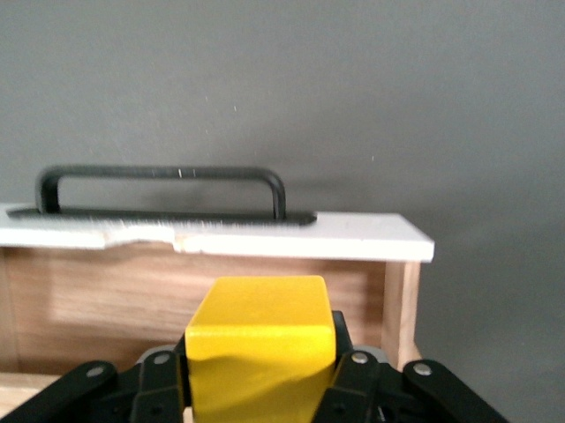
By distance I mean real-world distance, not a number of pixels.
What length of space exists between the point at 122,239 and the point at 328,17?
281 millimetres

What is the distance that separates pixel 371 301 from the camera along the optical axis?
26.6cm

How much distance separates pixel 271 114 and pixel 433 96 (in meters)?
0.163

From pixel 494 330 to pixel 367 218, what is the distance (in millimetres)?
258

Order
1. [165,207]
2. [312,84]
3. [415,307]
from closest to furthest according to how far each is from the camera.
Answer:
[415,307] → [312,84] → [165,207]

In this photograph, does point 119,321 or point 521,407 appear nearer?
point 119,321

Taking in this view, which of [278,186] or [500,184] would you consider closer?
[278,186]

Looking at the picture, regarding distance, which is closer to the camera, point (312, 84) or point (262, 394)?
point (262, 394)

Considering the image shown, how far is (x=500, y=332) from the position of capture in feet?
1.254

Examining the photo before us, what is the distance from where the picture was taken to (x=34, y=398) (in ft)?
0.314

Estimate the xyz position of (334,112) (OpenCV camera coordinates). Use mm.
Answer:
(50, -103, 348)

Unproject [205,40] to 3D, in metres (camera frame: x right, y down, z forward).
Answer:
(-0.080, -0.174, 0.341)

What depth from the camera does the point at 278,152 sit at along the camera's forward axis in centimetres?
35.9

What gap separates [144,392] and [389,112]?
0.327 m

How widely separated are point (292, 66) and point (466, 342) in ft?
1.178

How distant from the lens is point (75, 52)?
35.1 centimetres

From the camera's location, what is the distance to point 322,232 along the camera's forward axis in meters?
0.210

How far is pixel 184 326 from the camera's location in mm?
268

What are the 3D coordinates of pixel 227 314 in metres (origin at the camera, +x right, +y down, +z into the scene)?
(-0.020, 0.035, 0.118)

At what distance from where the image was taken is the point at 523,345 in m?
0.383

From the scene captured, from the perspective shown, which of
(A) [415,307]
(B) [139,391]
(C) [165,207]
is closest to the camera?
(B) [139,391]

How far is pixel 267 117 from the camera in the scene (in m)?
0.352

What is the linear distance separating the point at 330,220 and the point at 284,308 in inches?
4.88
